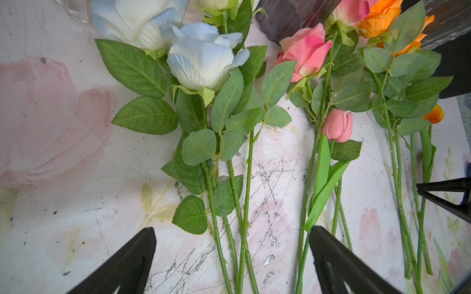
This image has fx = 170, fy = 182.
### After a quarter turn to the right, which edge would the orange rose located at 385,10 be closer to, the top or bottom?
bottom

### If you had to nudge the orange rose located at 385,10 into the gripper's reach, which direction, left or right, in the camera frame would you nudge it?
left

